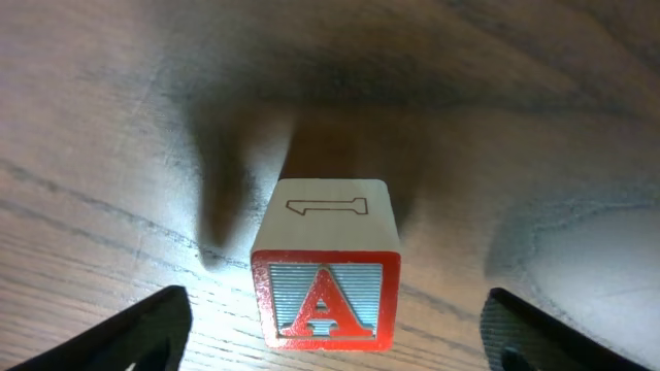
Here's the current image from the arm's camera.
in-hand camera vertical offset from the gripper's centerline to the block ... up 3 cm
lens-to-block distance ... 6 cm
